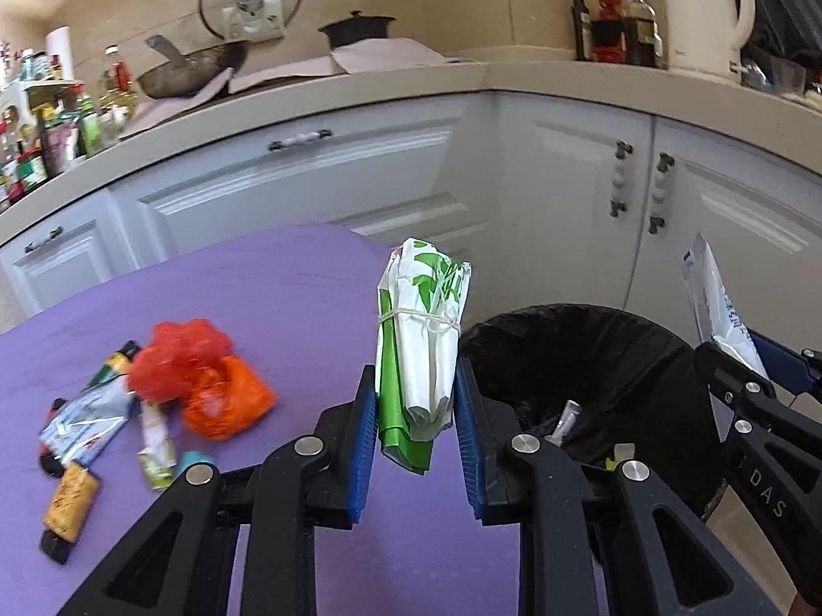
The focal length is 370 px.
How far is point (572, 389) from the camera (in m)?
0.357
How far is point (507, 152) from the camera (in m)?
0.738
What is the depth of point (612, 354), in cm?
33.2
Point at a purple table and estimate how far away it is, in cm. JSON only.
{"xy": [303, 295], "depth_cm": 29.2}
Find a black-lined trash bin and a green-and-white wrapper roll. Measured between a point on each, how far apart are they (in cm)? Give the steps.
Black-lined trash bin: at (583, 355), depth ≈ 35.4 cm
Green-and-white wrapper roll: at (420, 343), depth ≈ 11.4 cm
Gap in the image plane ≈ 18.4 cm
Depth gap = 35.4 − 11.4 = 24.0 cm
Straight-line distance = √(gap in the image plane² + depth gap²) = √(18.4² + 24.0²) = 30.2 cm
